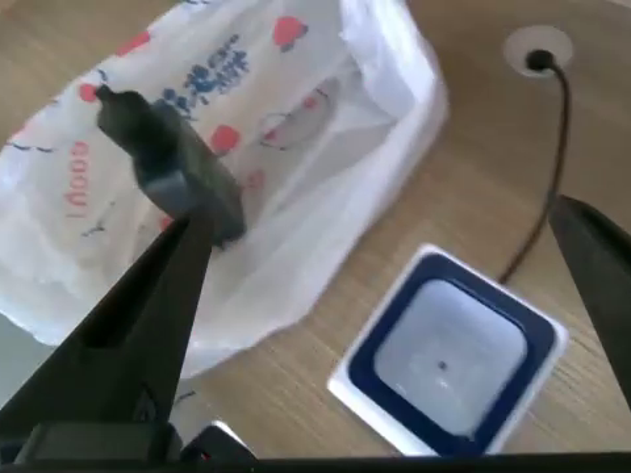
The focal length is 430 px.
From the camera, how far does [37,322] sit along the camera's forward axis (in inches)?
10.66

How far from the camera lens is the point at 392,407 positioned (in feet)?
0.74

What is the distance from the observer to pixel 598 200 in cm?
30.1

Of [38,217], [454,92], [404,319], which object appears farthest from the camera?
[454,92]

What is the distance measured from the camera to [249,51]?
345 mm

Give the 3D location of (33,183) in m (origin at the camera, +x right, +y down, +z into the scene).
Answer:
(-0.171, -0.033, 0.271)

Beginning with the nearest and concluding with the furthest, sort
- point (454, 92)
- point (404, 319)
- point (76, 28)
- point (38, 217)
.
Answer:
point (404, 319) → point (38, 217) → point (454, 92) → point (76, 28)

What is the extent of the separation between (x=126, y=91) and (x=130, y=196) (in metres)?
0.10

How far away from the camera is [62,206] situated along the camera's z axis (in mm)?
297

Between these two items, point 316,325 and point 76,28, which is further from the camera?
point 76,28

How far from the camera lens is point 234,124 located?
37.5 cm

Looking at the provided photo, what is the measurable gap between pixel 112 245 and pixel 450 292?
26.1cm

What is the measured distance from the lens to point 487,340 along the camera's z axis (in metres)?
0.22

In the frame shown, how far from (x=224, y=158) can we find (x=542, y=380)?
0.30 metres

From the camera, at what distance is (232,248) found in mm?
358

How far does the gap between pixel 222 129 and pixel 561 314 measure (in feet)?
0.98

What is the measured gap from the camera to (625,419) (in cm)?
24.0

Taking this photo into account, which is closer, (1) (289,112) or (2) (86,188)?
(2) (86,188)

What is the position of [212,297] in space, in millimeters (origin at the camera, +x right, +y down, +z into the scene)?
(-79, 46, 333)

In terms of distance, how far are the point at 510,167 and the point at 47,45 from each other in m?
0.56

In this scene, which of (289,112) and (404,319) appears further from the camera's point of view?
(289,112)

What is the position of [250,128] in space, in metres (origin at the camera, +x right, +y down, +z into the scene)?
(-0.058, -0.097, 0.385)

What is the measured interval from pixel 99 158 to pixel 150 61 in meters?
0.07
